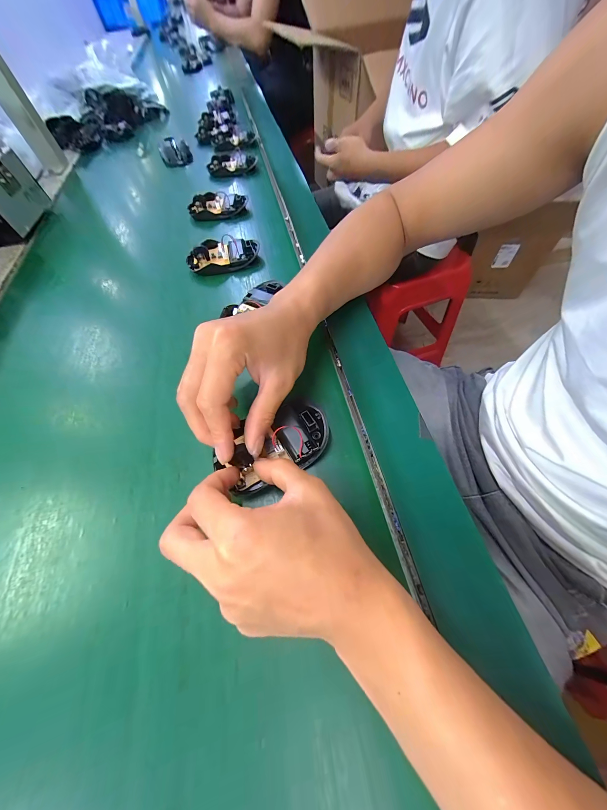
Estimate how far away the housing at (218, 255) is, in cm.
35.8
